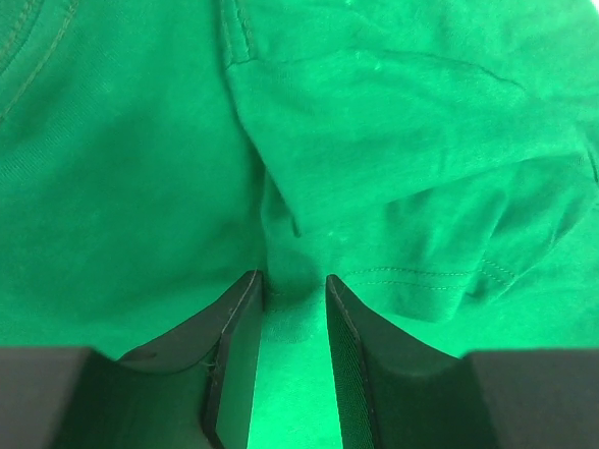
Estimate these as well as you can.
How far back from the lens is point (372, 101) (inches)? 5 in.
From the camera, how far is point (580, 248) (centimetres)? 24 cm.
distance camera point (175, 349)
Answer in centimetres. 8 cm.
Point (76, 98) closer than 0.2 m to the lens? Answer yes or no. Yes.
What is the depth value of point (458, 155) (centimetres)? 15 cm.
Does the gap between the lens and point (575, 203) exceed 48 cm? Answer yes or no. No.
